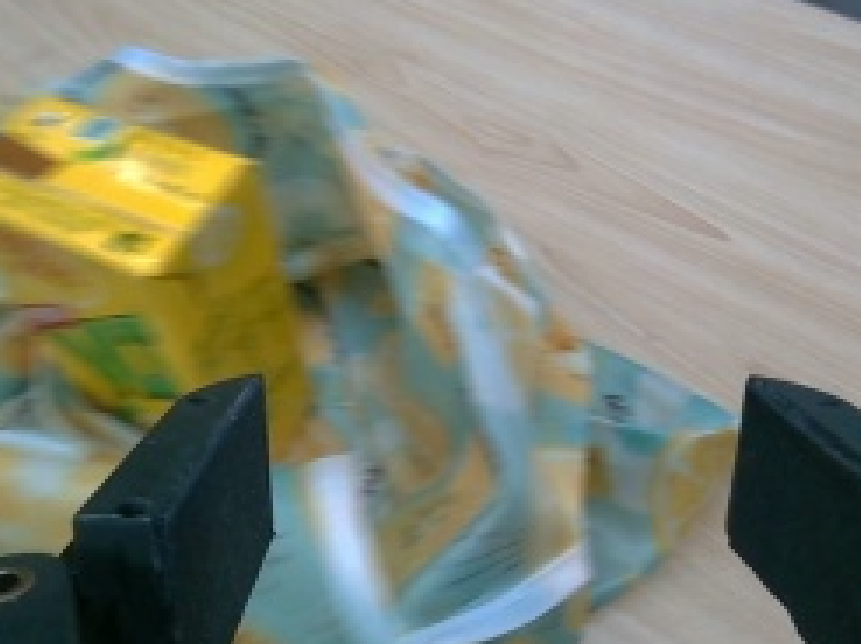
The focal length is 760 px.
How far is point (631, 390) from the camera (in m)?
0.225
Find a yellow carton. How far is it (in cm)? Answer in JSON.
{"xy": [131, 243], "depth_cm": 16.0}
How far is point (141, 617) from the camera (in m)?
0.068
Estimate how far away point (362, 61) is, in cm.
37.9
